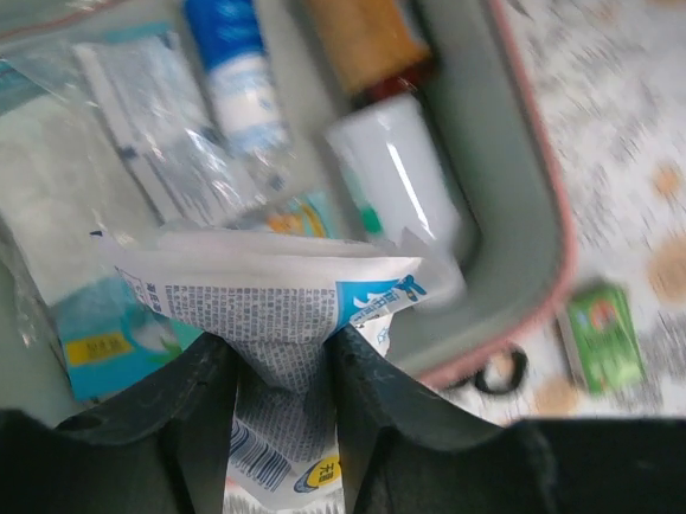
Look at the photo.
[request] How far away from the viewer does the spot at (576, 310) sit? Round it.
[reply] 0.30 meters.
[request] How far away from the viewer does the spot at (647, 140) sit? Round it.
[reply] 0.31 meters.
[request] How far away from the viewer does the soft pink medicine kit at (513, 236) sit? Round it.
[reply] 0.25 meters.
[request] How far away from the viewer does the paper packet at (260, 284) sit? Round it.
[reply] 0.11 meters.
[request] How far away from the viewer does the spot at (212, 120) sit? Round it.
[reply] 0.24 meters.
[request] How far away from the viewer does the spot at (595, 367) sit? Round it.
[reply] 0.30 meters.
